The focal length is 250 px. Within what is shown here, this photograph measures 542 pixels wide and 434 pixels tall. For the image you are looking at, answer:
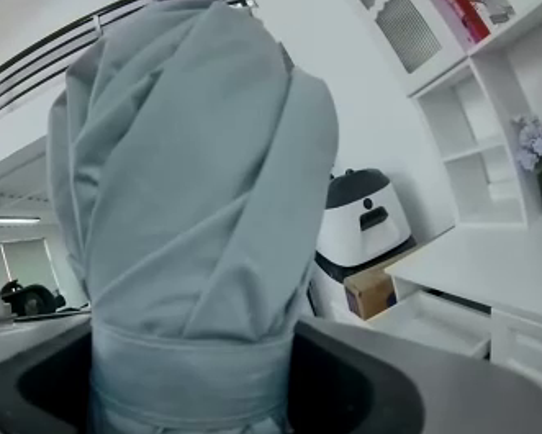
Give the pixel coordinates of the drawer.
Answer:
(439, 318)

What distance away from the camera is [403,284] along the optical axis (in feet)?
2.704

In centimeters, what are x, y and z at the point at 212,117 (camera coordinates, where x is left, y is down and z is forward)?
(1.6, -3.0, 6.8)

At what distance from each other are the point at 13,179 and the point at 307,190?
3.871 m

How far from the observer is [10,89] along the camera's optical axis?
1438mm

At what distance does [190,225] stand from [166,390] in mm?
51

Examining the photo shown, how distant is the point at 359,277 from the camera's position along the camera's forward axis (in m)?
1.025

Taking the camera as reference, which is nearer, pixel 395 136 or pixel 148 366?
pixel 148 366

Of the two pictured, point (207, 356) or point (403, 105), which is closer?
point (207, 356)

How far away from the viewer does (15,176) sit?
80.02 inches

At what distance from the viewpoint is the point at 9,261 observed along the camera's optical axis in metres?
3.251

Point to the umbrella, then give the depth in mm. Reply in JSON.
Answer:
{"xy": [189, 254], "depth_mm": 65}

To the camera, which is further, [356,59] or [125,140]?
[356,59]

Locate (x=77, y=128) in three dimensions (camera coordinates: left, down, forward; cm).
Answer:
(6.1, -2.8, 6.0)

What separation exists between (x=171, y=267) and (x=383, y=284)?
39.23 inches

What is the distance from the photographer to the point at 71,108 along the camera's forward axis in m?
0.060

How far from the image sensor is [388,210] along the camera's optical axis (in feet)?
4.065

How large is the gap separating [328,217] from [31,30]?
3.577 meters

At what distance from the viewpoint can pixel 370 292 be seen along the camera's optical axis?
0.920 m
